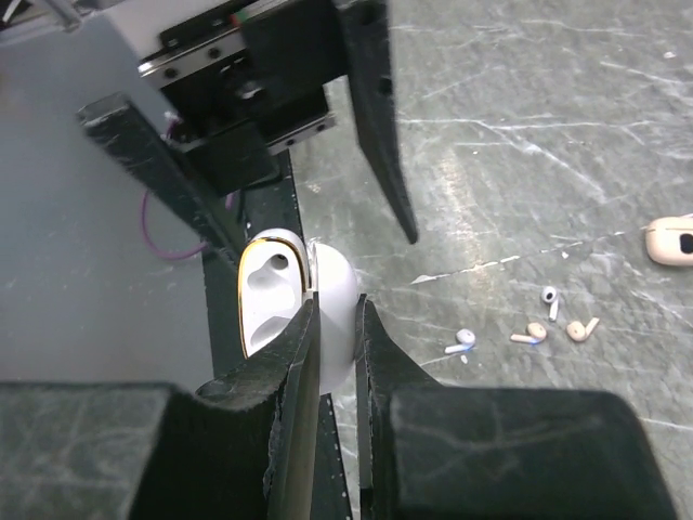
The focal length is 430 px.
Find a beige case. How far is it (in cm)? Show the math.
Pixel: (667, 235)
Endpoints: (669, 218), (669, 264)
Size in pixels = 264 - 218 = 46 px
Physical size ≈ 4.3 cm
Distance from the camera = focal length · physical size / size in pixels = 430 · 4.3 / 46 = 40.2 cm
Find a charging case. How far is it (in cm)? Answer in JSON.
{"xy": [279, 273], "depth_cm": 14.6}
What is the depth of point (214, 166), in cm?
23.0
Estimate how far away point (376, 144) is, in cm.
20.9
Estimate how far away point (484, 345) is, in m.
0.41
